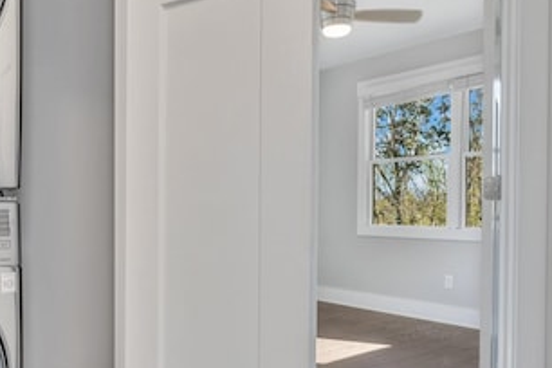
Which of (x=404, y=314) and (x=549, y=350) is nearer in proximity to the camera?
(x=549, y=350)

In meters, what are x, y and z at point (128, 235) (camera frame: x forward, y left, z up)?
(1.20, 0.36, -0.12)

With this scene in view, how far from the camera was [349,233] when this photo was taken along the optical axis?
5559 mm

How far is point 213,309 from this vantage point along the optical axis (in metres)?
1.09

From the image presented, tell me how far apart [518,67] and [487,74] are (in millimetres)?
176

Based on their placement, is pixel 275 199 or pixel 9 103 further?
pixel 9 103

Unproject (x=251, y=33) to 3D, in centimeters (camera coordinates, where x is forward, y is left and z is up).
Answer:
(109, 6, 30)

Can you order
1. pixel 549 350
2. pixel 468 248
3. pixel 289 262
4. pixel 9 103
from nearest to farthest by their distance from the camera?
1. pixel 289 262
2. pixel 9 103
3. pixel 549 350
4. pixel 468 248

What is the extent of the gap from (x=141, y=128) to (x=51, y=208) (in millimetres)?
992

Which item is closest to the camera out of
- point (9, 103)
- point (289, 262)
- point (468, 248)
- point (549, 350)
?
point (289, 262)

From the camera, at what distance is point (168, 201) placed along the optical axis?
3.81ft

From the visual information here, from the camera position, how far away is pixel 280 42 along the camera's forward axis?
1.04 metres

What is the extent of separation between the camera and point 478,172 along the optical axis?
467 centimetres

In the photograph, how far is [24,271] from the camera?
6.11ft

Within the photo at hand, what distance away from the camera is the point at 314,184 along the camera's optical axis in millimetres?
1017

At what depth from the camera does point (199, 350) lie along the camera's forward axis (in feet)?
3.61

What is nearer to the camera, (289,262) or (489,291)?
(289,262)

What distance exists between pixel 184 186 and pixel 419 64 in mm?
4313

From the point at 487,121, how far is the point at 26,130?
5.73ft

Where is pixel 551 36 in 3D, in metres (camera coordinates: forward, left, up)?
(1.92, -0.89, 0.47)

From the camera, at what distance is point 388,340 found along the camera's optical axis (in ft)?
13.2

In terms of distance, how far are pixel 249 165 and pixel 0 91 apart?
67 cm

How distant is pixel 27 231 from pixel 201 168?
1134 millimetres
